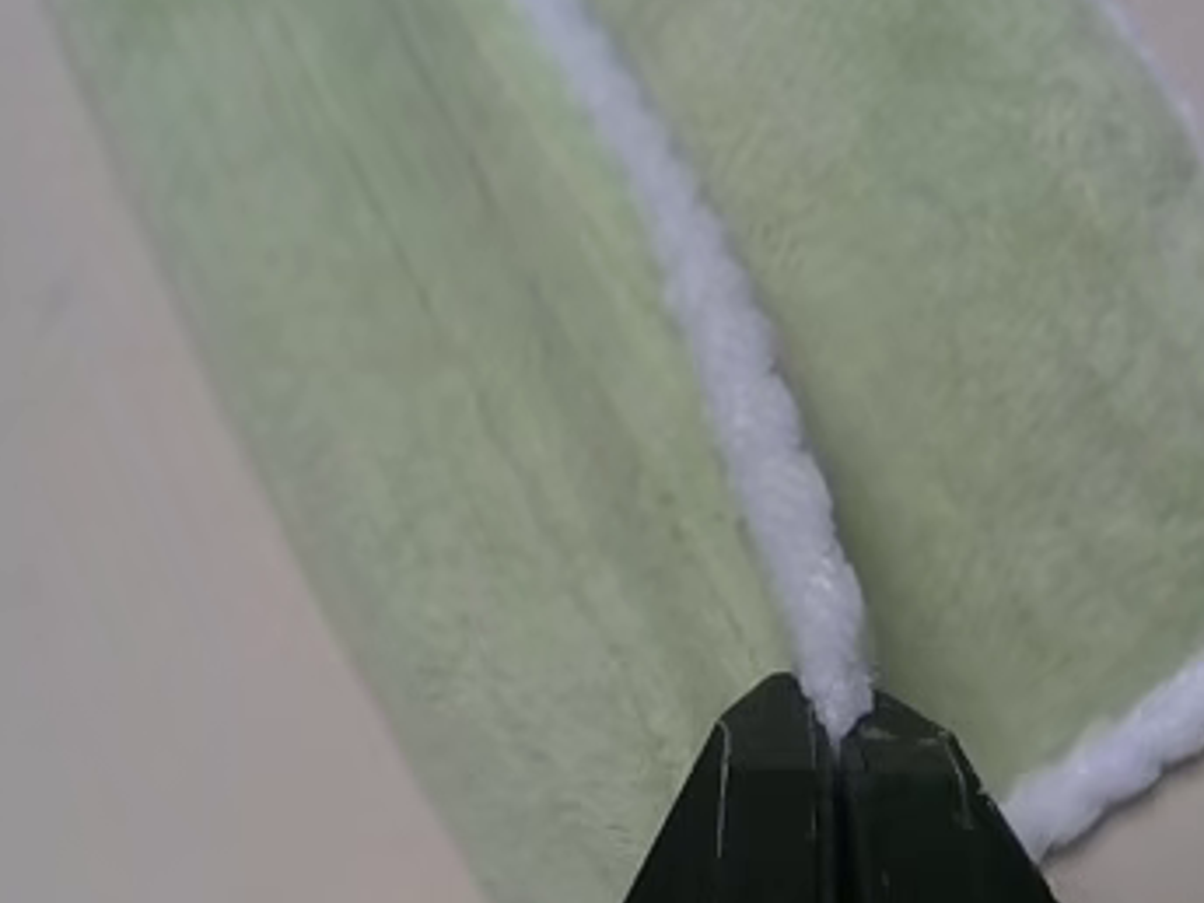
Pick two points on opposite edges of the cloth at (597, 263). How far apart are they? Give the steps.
Actual size ≈ 12.2 cm
Endpoints: (243, 436), (1112, 13)
Apparent size = √((1112 − 243)² + (436 − 13)²) = 966 px
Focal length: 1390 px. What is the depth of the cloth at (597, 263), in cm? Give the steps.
Distance from the camera = focal length × actual size / apparent size = 1390 × 12.2 / 966 = 17.6 cm
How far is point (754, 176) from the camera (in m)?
0.174
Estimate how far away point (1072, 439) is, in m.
0.158
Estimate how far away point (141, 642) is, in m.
0.162
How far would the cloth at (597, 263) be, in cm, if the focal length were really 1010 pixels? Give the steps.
Distance from the camera = focal length × actual size / apparent size = 1010 × 12.2 / 966 = 12.8 cm
